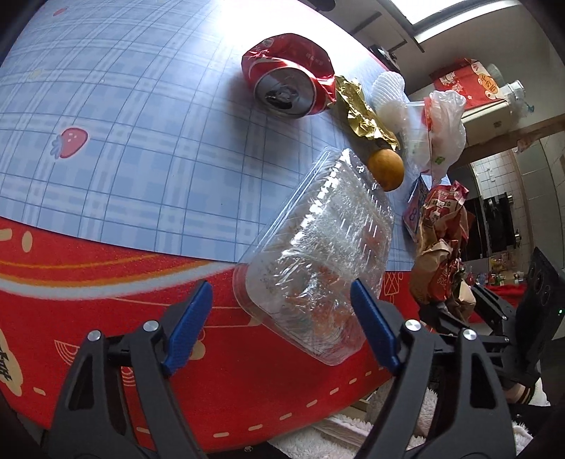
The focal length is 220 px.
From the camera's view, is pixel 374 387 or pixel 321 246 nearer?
pixel 321 246

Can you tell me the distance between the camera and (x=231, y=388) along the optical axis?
112 mm

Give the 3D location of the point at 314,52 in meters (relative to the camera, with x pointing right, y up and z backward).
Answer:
(0.032, 0.177, -0.167)

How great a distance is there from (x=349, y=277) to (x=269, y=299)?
56mm

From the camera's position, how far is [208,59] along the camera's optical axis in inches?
5.92

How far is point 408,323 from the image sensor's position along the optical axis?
0.07m

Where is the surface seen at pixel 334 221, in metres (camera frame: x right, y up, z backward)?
(0.034, 0.003, -0.141)

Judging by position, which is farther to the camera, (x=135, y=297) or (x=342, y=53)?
(x=342, y=53)

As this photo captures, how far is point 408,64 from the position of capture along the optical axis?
116.7 centimetres

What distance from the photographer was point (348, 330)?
125 mm

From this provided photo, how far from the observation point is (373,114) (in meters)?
0.28

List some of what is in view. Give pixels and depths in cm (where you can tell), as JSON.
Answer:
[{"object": "clear plastic clamshell box", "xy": [317, 254]}, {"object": "blue checked cloth", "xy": [123, 123], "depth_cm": 10.4}, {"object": "crushed red can", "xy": [286, 81], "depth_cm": 14.3}, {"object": "white plastic bag", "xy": [445, 127], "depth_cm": 21.5}, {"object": "orange fruit", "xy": [386, 169], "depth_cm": 21.4}]

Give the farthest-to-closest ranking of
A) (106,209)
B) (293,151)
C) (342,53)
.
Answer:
(342,53), (293,151), (106,209)

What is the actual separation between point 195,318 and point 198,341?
4.0cm

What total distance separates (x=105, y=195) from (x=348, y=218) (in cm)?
16.2

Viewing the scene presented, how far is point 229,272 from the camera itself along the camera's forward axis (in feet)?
0.43

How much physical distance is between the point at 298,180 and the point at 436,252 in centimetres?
13.0

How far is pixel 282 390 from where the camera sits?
0.13 metres
